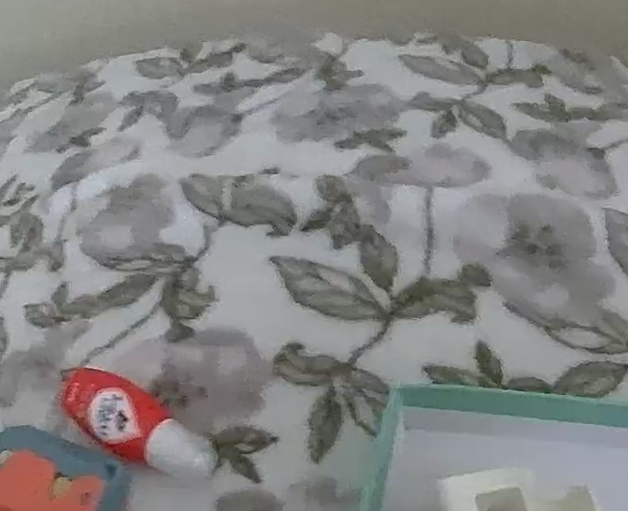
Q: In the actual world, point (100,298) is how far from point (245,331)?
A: 3.4 in
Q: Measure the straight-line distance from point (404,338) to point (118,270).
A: 6.0 in
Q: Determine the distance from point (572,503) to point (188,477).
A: 5.6 in
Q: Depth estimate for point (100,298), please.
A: 11.0 in
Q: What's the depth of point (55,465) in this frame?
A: 8.0 in
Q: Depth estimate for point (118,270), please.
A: 11.3 in
